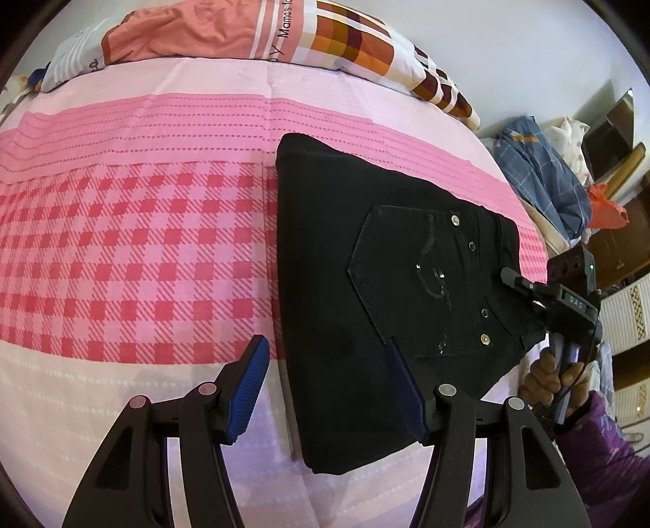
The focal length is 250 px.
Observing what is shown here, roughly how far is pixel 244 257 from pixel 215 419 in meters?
0.121

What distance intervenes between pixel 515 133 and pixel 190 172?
103.3 cm

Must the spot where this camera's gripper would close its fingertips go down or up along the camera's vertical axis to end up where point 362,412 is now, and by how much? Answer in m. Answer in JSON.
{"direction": "down", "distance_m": 0.043}

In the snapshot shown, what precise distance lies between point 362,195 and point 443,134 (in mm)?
400

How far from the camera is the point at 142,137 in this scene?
0.551 feet

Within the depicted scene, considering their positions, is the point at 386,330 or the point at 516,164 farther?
the point at 516,164

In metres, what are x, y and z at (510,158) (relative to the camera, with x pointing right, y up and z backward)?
(0.646, 0.403, -0.620)

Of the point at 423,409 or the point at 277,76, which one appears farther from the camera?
the point at 277,76

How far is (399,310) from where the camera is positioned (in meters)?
0.156

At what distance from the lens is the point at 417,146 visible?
33.2cm

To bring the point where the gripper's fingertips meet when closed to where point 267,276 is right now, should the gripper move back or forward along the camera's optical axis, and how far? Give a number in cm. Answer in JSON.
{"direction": "forward", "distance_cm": 3.9}

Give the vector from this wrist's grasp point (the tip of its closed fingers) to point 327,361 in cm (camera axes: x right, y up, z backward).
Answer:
(0.1, -1.4, -0.1)

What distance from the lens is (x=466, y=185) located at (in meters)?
0.350

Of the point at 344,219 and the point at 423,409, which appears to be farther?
the point at 344,219

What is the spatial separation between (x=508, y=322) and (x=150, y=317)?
0.298 metres

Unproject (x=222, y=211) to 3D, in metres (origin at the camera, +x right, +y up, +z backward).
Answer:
(-0.078, 0.047, -0.174)

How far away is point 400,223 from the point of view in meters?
0.177

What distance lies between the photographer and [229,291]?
0.507 ft

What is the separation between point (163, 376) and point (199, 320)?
0.144 feet

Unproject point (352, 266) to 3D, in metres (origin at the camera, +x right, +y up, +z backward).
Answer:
(0.017, 0.004, -0.152)

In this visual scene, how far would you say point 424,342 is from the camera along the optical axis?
0.511 ft

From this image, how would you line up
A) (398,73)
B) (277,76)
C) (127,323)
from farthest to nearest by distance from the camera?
1. (398,73)
2. (277,76)
3. (127,323)

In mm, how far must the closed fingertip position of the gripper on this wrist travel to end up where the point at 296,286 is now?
35

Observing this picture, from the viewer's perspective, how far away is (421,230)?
18.5cm

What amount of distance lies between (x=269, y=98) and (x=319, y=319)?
0.281 m

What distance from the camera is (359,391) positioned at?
0.421ft

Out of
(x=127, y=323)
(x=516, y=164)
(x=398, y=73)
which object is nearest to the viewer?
(x=127, y=323)
